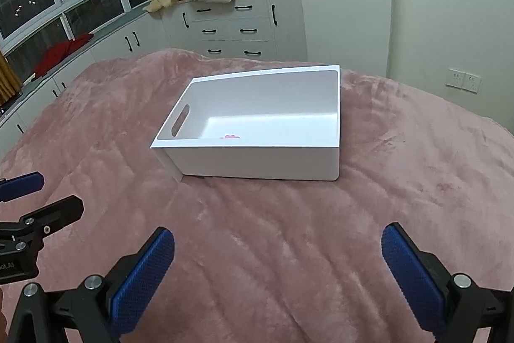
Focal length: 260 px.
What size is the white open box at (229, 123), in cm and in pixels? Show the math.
Actual size ≈ 31.9 cm
Edges: (163, 123), (340, 123)
Size in pixels = 340 - 163 = 177 px
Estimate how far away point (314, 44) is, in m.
1.09
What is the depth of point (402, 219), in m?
0.32
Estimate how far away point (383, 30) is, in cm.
89.6
